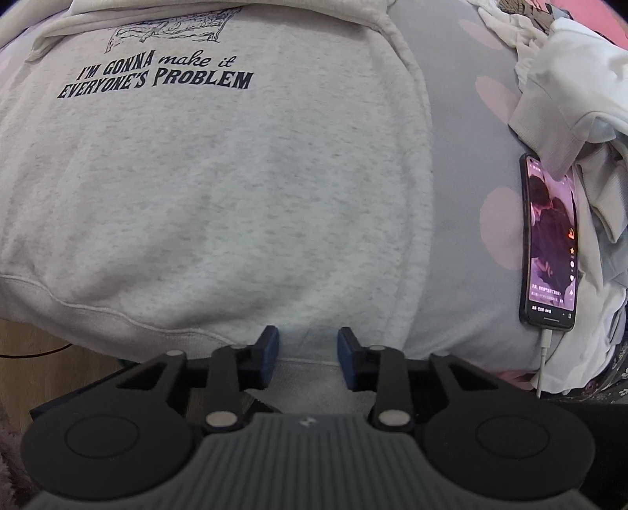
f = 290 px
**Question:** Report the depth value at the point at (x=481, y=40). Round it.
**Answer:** 0.26 meters.

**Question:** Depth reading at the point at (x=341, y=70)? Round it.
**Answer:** 0.22 meters.

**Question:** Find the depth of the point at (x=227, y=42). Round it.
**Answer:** 0.21 meters.

